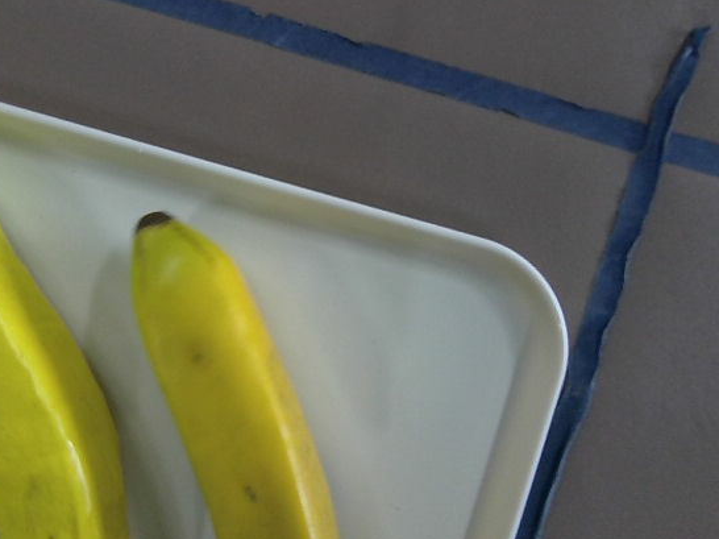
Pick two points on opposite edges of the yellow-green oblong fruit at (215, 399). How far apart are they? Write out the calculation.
Physical size: about 3.5 cm
Edges: (172, 415), (287, 374)
Apparent size = sqrt((287 - 172)^2 + (415 - 374)^2) = 122 px
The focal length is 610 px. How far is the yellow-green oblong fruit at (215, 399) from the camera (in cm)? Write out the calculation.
Depth = focal length * physical size / apparent size = 610 * 3.5 / 122 = 17.5 cm
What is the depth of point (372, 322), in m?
0.198
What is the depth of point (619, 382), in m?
0.197
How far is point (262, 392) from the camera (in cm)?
16.9
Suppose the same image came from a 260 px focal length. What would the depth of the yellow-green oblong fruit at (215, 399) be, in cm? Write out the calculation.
Depth = focal length * physical size / apparent size = 260 * 3.5 / 122 = 7.5 cm
